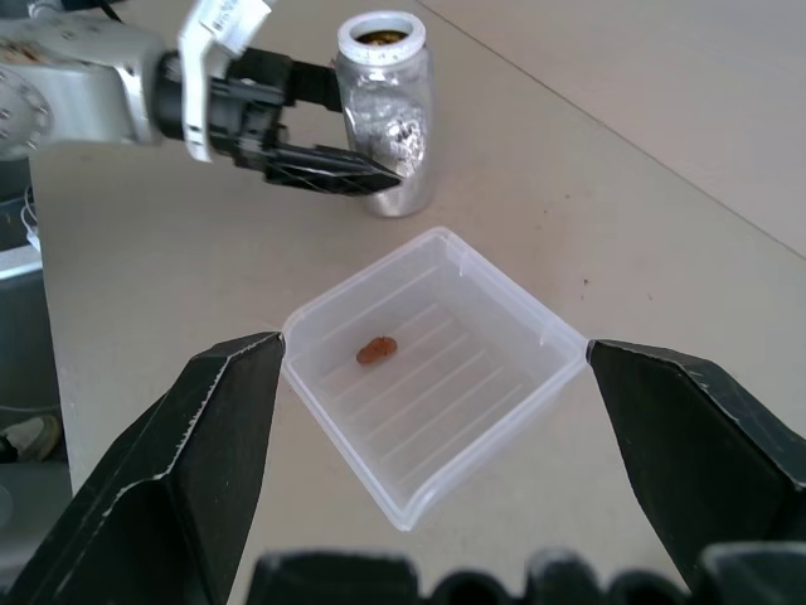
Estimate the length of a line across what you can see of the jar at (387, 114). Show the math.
Actual size ≈ 5.1 cm
Edges: (344, 114), (432, 114)
Apparent size = 432 - 344 = 88 px
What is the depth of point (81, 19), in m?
0.260
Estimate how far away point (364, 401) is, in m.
0.257
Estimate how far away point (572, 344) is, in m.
0.244
